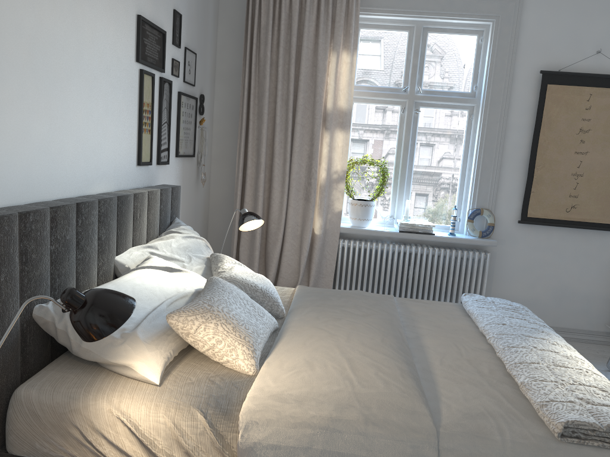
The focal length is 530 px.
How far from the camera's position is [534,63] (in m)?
3.90

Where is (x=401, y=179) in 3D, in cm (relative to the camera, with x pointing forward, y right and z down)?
(420, 77, -47)

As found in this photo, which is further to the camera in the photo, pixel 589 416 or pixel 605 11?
pixel 605 11

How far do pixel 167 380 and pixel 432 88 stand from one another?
324 cm

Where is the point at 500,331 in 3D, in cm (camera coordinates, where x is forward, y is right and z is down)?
(224, 83, 40)

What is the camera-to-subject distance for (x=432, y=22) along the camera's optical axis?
3999 millimetres

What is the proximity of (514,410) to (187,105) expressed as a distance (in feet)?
9.06

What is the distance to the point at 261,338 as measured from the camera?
1.93 meters

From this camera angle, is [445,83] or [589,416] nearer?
[589,416]

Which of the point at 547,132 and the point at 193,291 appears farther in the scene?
the point at 547,132

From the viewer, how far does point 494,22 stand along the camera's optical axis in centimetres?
388

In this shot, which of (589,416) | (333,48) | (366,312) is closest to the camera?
(589,416)

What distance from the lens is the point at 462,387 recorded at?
1.80 meters

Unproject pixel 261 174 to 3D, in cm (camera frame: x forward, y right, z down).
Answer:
(392, -32, -47)

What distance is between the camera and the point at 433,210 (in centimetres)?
427

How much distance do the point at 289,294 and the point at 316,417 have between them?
1.36m

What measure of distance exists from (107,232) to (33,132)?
0.49m

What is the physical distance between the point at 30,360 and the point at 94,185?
0.92 meters

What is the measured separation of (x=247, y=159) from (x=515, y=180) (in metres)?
2.05

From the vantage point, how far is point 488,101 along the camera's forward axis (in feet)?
13.0

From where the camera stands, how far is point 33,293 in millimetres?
1724

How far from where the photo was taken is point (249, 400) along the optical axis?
5.22 feet

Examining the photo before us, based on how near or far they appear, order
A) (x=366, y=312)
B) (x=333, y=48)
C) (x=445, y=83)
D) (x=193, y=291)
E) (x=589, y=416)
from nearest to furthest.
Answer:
1. (x=589, y=416)
2. (x=193, y=291)
3. (x=366, y=312)
4. (x=333, y=48)
5. (x=445, y=83)
